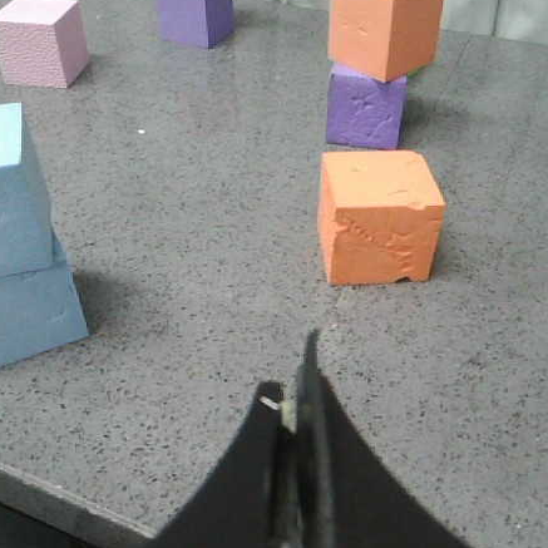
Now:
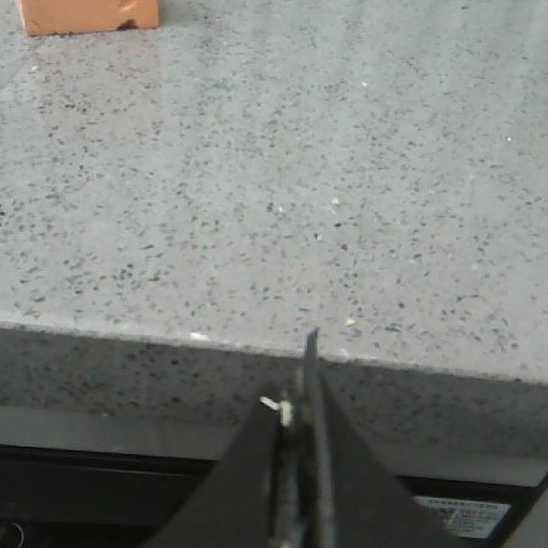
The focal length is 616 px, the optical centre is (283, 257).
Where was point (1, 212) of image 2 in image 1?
hidden
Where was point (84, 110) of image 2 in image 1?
[369, 380]
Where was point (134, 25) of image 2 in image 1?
[408, 280]
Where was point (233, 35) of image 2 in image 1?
[489, 295]
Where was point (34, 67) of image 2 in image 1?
[334, 324]
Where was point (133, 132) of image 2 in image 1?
[404, 410]
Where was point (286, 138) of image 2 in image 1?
[527, 437]
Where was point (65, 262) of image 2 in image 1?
hidden
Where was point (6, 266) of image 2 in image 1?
hidden
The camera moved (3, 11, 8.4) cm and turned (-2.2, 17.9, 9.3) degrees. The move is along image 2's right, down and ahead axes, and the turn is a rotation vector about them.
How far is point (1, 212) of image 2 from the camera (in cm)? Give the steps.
Same point in image 1: hidden, so can't triangulate
Estimated depth ≈ 19.4 cm
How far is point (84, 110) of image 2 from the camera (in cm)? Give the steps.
Same point in image 1: (369, 380)
Lens distortion: small
Without the rotation = (369, 380) rotated by (2.2, -17.9, -9.3) degrees = (193, 356)
Shift in y = 356 − 110 = 246 px
Pixels from centre = 356 − 257 = 99 px
Depth = (focal length × move down − pixels from centre × move ahead) ÷ shift = (616 × 11 − 99 × 8.4) ÷ 246 = (6776 − 831.6) ÷ 246 = 5944.4 ÷ 246 = 24.2 cm
